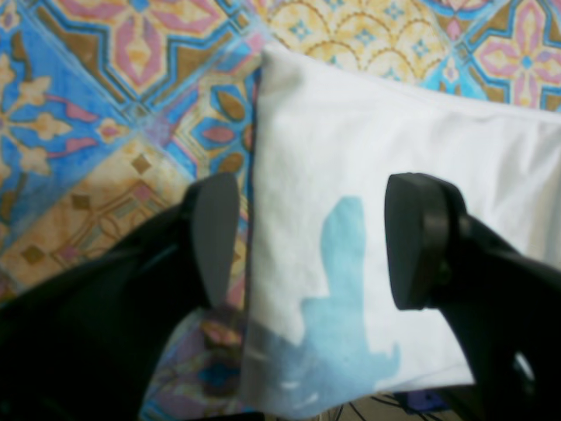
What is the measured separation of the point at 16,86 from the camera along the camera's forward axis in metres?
0.165

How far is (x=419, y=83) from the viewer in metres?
0.188

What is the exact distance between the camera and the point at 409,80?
7.37 inches

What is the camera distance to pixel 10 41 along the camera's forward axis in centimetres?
16.5

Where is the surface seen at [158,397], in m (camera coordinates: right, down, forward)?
(-0.062, 0.096, 0.170)

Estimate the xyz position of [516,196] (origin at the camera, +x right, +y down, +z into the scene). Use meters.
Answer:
(0.154, -0.009, 0.188)

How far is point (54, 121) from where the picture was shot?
0.167 meters

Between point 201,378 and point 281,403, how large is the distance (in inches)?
1.73

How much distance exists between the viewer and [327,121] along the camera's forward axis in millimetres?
170

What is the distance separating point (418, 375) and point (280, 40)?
0.696ft

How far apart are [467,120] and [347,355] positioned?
16.0 cm

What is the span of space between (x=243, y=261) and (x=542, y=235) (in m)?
0.192

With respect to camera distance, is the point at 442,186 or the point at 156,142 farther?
the point at 156,142

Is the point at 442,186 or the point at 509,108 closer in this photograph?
the point at 442,186

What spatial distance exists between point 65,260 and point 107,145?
5.9cm

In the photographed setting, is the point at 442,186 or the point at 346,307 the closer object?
the point at 442,186

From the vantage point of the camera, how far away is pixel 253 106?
17.6cm

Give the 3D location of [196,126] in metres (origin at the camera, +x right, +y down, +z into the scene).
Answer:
(-0.043, -0.044, 0.173)

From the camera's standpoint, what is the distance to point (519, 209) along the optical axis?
0.618ft

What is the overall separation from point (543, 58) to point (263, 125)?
0.204m

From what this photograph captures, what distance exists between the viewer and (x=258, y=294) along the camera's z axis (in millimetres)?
171
